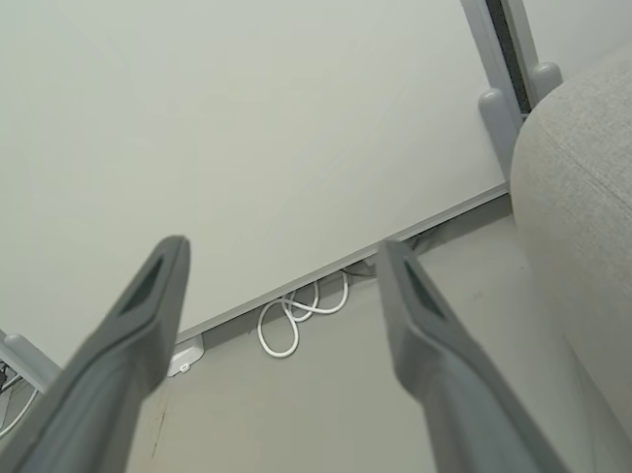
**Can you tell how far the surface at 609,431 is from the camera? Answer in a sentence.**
Its depth is about 51 cm.

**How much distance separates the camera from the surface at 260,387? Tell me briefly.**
Looks like 81 cm.

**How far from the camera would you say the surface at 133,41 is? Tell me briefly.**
Estimated at 61 cm.

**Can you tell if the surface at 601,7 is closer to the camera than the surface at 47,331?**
Yes

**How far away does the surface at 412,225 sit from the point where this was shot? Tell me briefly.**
Depth: 81 cm.

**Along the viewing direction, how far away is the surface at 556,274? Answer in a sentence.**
The camera is 40 cm from the surface at 556,274.

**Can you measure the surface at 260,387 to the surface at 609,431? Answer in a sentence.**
I get 50 cm.

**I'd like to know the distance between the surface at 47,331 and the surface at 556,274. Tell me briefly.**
Roughly 87 cm in a straight line.

